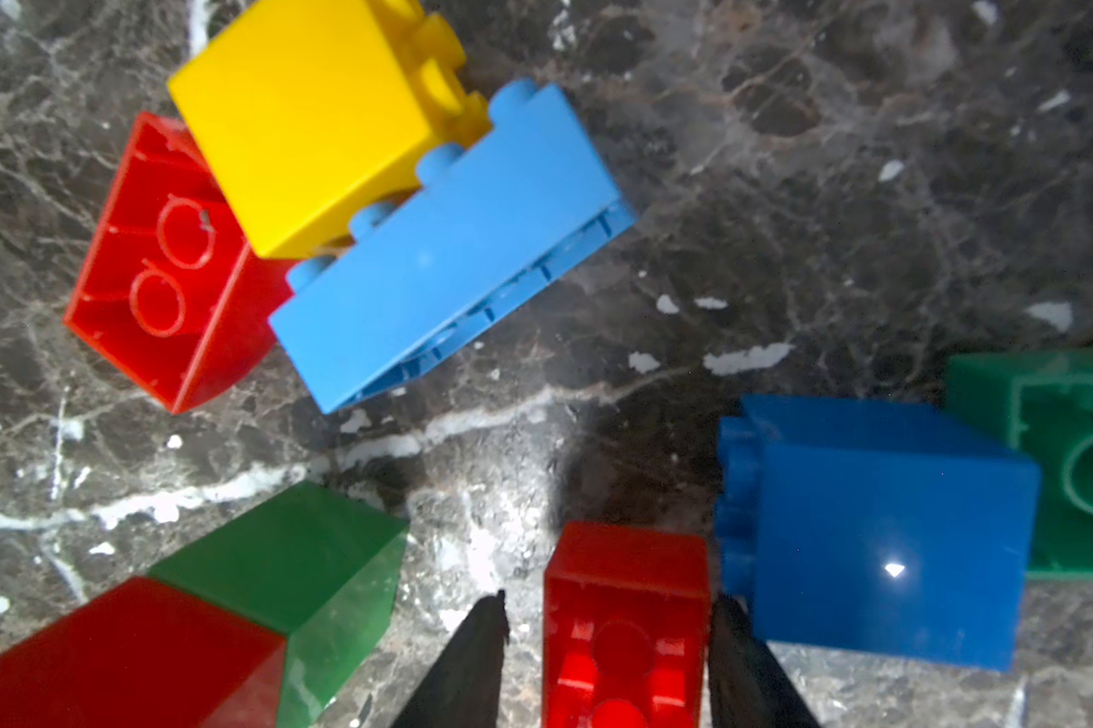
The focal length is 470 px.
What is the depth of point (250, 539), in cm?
10.1
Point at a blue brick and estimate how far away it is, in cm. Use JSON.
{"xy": [863, 488], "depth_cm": 7.1}
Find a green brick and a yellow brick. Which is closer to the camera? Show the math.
Green brick: at (297, 567), depth ≈ 9.8 cm
Yellow brick: at (321, 93), depth ≈ 7.6 cm
Comparison: 7.6 < 9.8
Closer to the camera: yellow brick
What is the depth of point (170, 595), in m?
0.085
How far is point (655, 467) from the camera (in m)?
0.109
